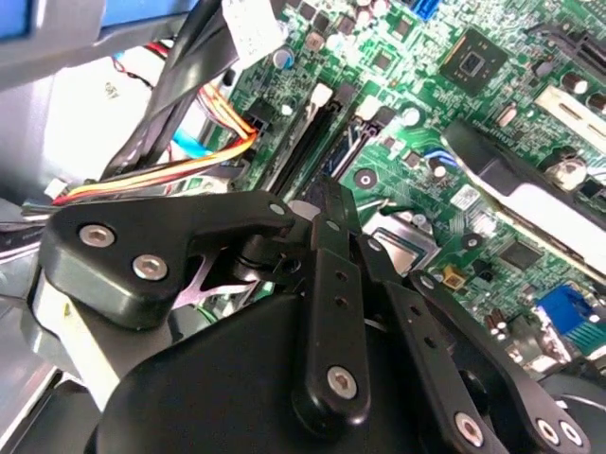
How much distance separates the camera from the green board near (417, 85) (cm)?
Depth: 17.1 centimeters.
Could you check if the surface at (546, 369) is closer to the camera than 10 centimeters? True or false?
false
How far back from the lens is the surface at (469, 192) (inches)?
7.8 inches from the camera.
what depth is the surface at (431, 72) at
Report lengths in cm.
I'd estimate 16.8 centimeters.
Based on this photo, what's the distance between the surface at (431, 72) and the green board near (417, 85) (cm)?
My estimate is 0.8 centimeters.
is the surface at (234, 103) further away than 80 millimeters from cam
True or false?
true
